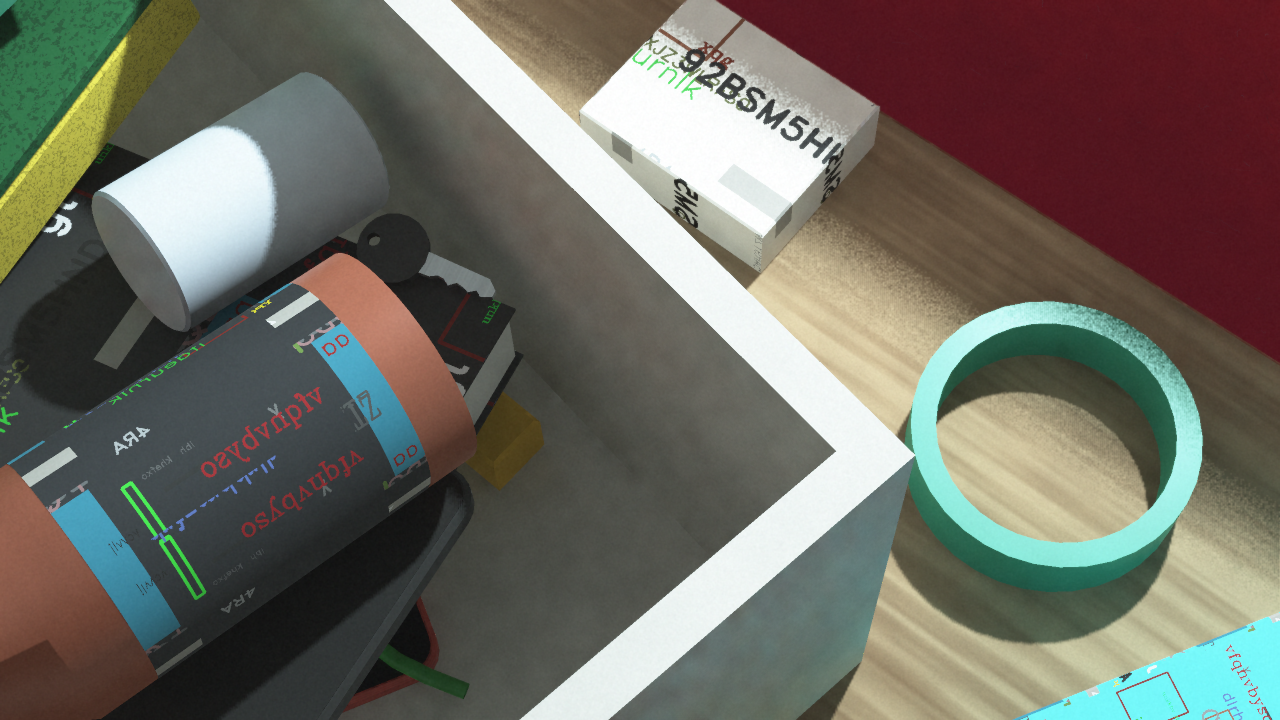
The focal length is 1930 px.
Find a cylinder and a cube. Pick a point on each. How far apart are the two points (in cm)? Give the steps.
Cylinder: at (241, 200), depth ≈ 53.9 cm
Cube: at (506, 442), depth ≈ 61.6 cm
Difference across the image ≈ 9.9 cm
Depth difference = 61.6 - 53.9 = 7.7 cm
Total distance = sqrt(difference across the image^2 + depth difference^2) = sqrt(9.9^2 + 7.7^2) = 12.5 cm
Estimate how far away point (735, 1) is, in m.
1.025
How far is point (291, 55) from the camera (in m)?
0.640
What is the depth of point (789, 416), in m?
0.466
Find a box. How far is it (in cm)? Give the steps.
Location: (730, 129)
Opposite edges: (644, 44), (822, 201)
Size in pixels = sqrt((822 - 644)^2 + (201 - 44)^2) = 237 px
Real size ≈ 8.4 cm
Depth = focal length * real size / size in pixels = 1930 * 8.4 / 237 = 68.4 cm
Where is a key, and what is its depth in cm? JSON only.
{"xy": [412, 256], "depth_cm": 56.6}
